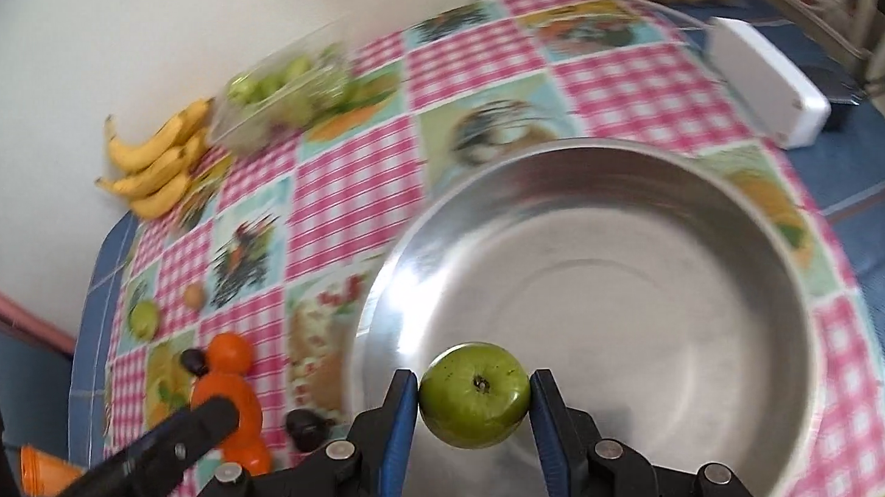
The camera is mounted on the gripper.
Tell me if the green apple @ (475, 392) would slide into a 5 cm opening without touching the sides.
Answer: yes
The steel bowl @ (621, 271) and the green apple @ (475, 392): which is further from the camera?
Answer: the steel bowl
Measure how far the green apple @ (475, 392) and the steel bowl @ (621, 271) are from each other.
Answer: 12.1 cm
